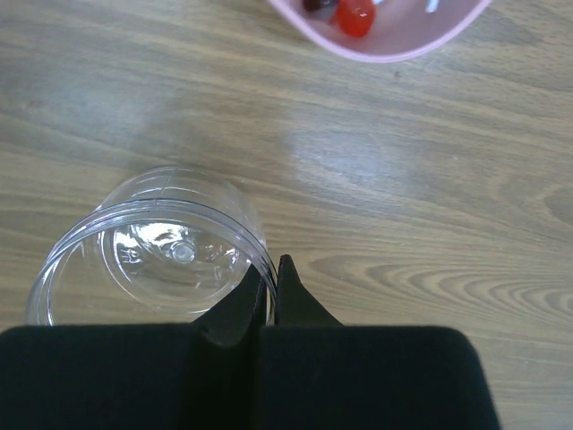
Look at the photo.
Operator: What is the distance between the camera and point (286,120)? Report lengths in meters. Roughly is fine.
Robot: 0.16 meters
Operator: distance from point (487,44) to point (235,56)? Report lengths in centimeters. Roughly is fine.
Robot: 11 centimeters
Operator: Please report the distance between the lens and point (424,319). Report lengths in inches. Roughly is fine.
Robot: 9 inches
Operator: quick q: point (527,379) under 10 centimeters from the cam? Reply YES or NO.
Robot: NO
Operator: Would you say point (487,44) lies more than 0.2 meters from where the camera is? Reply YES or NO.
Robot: NO
